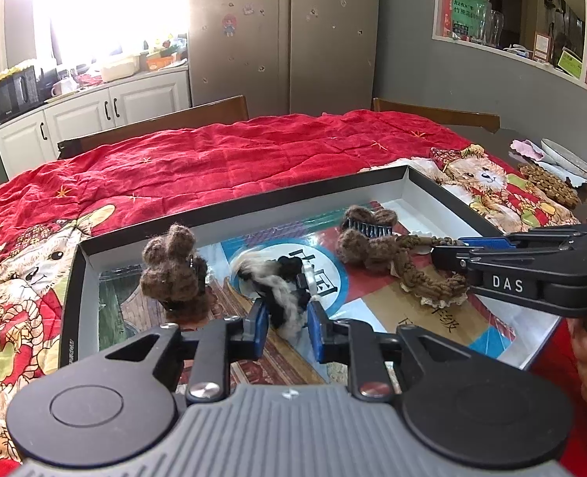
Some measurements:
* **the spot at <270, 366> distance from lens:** 6.1 in
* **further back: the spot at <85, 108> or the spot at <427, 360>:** the spot at <85, 108>
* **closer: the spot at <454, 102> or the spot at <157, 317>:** the spot at <157, 317>
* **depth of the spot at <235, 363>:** 6.1 in
